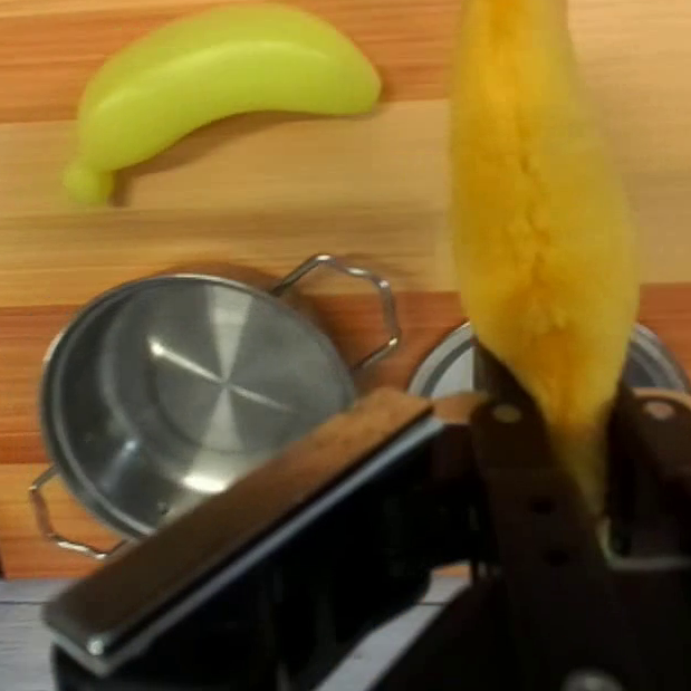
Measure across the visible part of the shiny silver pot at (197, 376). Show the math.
Real size ≈ 12.0 cm
Edge pixels: (52, 458), (365, 270)
Size in the image = √((365 − 52)² + (458 − 270)²) = 365 px
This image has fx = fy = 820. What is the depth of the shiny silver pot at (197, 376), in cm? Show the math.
Distance from the camera = focal length × real size ÷ size in the image = 820 × 12.0 ÷ 365 = 27.0 cm
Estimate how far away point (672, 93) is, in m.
0.236
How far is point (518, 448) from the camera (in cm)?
11.6
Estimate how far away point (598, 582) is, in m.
0.083
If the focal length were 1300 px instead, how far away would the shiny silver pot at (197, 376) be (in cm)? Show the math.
Distance from the camera = focal length × real size ÷ size in the image = 1300 × 12.0 ÷ 365 = 42.7 cm
